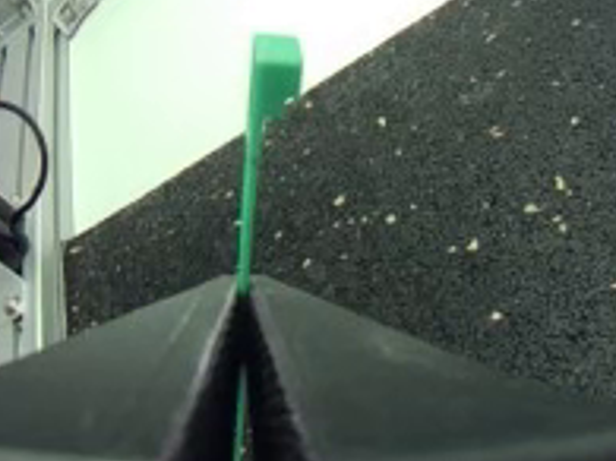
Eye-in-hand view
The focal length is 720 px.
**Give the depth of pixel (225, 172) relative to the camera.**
Approx. 44.7 cm

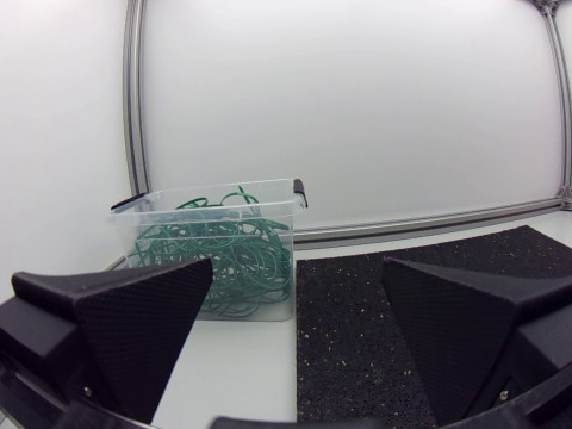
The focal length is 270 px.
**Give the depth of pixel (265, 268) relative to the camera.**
Approx. 33.5 cm

